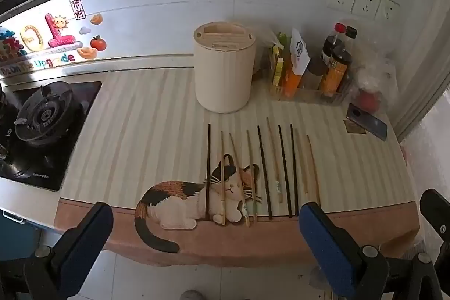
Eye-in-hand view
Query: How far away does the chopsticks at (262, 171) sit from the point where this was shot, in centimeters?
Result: 49 centimeters
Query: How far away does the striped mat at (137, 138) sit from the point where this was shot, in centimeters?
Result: 54 centimeters
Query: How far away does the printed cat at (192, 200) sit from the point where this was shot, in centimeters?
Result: 46 centimeters
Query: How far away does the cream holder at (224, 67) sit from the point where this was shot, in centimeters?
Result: 46 centimeters
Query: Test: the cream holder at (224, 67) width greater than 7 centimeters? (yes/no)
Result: Yes
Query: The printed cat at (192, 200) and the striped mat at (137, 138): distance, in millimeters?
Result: 210 millimeters
